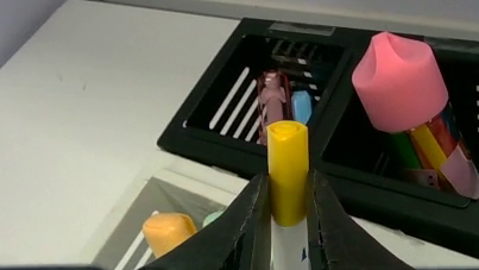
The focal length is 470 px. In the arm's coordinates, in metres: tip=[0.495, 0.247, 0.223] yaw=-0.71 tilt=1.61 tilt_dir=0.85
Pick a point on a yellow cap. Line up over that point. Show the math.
Yellow cap: pixel (288, 175)
Going straight down, the gripper lands at: (290, 185)
Gap right in the image ≈ 0.004 m
Gap up in the image ≈ -0.006 m (as if seen from straight overhead; perspective puts the point's pixel above the landing spot)
Image right, in the arm's axes = (cos(yaw), sin(yaw)) = (cos(-0.71), sin(-0.71)) = (0.758, -0.652)
Image up, in the arm's axes = (-sin(yaw), cos(yaw)) = (0.652, 0.758)
Move = gap right × image right + gap up × image up = 0.004 × (0.758, -0.652) + (-0.006) × (0.652, 0.758) = (-0.001, -0.007) m
Goal = tip + move = (0.495, 0.247) + (-0.001, -0.007) = (0.494, 0.240) m
Distance to move = √((-0.001)² + (-0.007)²) = 0.007 m
Lined up to begin with (within 0.02 m)? 0.007 < 0.02, so yes
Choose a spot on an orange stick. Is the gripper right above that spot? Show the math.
Orange stick: pixel (168, 228)
Going straight down, the gripper lands at: (290, 185)
Gap right in the image ≈ -0.075 m
Gap up in the image ≈ 0.023 m (as if seen from straight overhead; perspective puts the point's pixel below the landing spot)
Image right, in the arm's axes = (cos(yaw), sin(yaw)) = (cos(-0.71), sin(-0.71)) = (0.758, -0.652)
Image up, in the arm's axes = (-sin(yaw), cos(yaw)) = (0.652, 0.758)
Move = gap right × image right + gap up × image up = -0.075 × (0.758, -0.652) + 0.023 × (0.652, 0.758) = (-0.042, 0.066) m
Goal = tip + move = (0.495, 0.247) + (-0.042, 0.066) = (0.453, 0.313) m
Distance to move = √((-0.042)² + 0.066²) = 0.078 m
Lined up (within 0.02 m)? 0.078 ≥ 0.02, so no
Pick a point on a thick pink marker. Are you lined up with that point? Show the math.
Thick pink marker: pixel (399, 80)
Going straight down, the gripper lands at: (290, 185)
Gap right in the image ≈ 0.040 m
Gap up in the image ≈ 0.075 m
Image right, in the arm's axes = (cos(yaw), sin(yaw)) = (cos(-0.71), sin(-0.71)) = (0.758, -0.652)
Image up, in the arm's axes = (-sin(yaw), cos(yaw)) = (0.652, 0.758)
Move = gap right × image right + gap up × image up = 0.040 × (0.758, -0.652) + 0.075 × (0.652, 0.758) = (0.079, 0.031) m
Goal = tip + move = (0.495, 0.247) + (0.079, 0.031) = (0.574, 0.278) m
Distance to move = √(0.079² + 0.031²) = 0.085 m
Lined up (within 0.02 m)? 0.085 ≥ 0.02, so no
